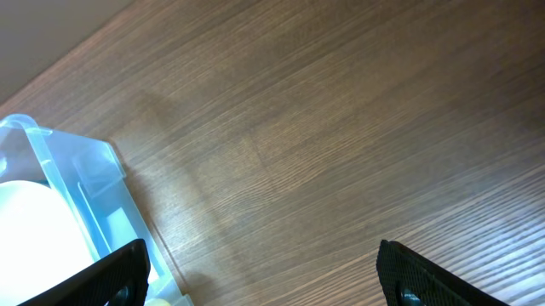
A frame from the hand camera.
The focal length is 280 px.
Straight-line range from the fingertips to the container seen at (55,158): 0.330 meters.
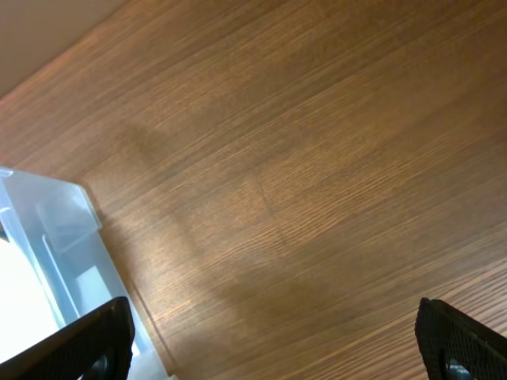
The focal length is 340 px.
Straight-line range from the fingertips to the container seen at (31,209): 0.346 meters.
